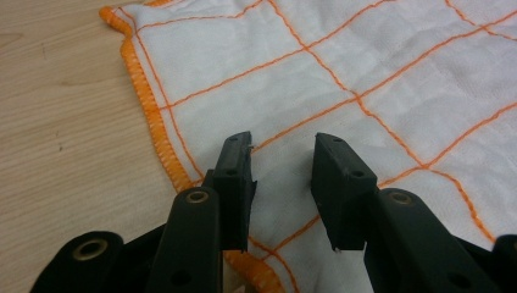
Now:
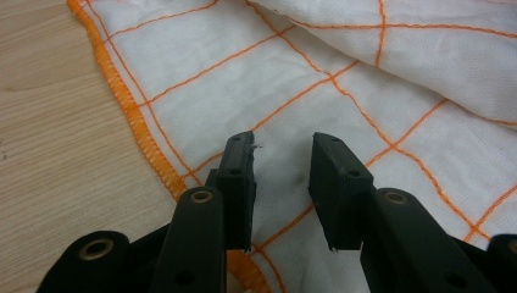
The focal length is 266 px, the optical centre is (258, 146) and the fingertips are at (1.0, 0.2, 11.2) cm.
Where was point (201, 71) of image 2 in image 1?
[225, 80]
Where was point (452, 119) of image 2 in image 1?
[489, 144]
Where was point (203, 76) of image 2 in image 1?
[226, 85]
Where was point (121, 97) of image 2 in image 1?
[143, 96]
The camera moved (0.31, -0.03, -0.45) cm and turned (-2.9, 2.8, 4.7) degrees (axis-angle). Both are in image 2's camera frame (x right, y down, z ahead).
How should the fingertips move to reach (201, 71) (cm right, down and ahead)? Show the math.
Same point in image 1: (225, 80)
Lens distortion: small
With the camera's turn undone = (225, 80) rotated by (2.9, -2.8, -4.7) degrees = (205, 68)
Parallax in x = 205 - 201 = 4 px, too small to triangulate
Depth ≈ 14.0 cm
Right of the camera = (x - centre x) × depth / focal length = (201 - 258) × 14.0 / 266 = -3.0 cm
Down from the camera = (y - centre y) × depth / focal length = (71 - 146) × 14.0 / 266 = -3.9 cm
From the fingertips = (right, down, depth) - fingertips = (-3.0, -3.9, 14.0) - (1.0, 0.2, 11.2) = (-4.0, -4.1, 2.8) cm
Would closing now pinch that exact spot? no
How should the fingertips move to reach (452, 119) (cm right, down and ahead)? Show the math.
Same point in image 1: (489, 144)
Lens distortion: small
With the camera's turn undone = (489, 144) rotated by (2.9, -2.8, -4.7) degrees = (466, 113)
Parallax in x = 466 - 452 = 14 px
Pixels from centre = 466 - 258 = 208 px
Depth = (focal length × move right - pixels from centre × move ahead) / parallax = (266 × 0.31 - 208 × (-0.45)) / 14 = (82.46 - (-93.6)) / 14 = 176.06 / 14 = 12.6 cm
Right of the camera = (x - centre x) × depth / focal length = (452 - 258) × 12.6 / 266 = 9.2 cm
Down from the camera = (y - centre y) × depth / focal length = (119 - 146) × 12.6 / 266 = -1.3 cm
From the fingertips = (right, down, depth) - fingertips = (9.2, -1.3, 12.6) - (1.0, 0.2, 11.2) = (8.2, -1.5, 1.4) cm
Would closing now pinch that exact spot? no
